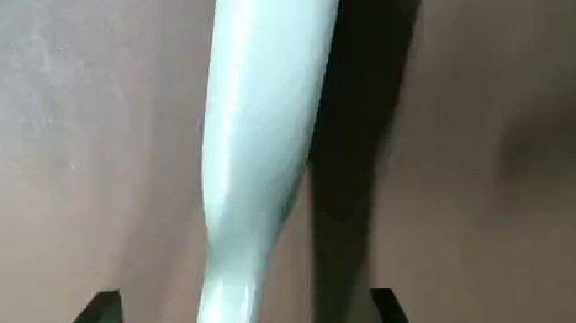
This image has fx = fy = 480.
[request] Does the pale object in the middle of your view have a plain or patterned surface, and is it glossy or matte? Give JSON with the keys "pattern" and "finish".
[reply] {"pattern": "plain", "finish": "glossy"}
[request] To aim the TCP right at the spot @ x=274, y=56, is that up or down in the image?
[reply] up
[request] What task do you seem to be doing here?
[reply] Reaching for a pale, handle-like object
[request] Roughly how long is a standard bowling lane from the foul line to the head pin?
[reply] It is about 18.3 metres (60 feet) long.
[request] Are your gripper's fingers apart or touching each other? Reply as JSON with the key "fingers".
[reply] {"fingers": "apart"}
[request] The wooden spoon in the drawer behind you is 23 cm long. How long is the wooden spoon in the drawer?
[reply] 23 cm
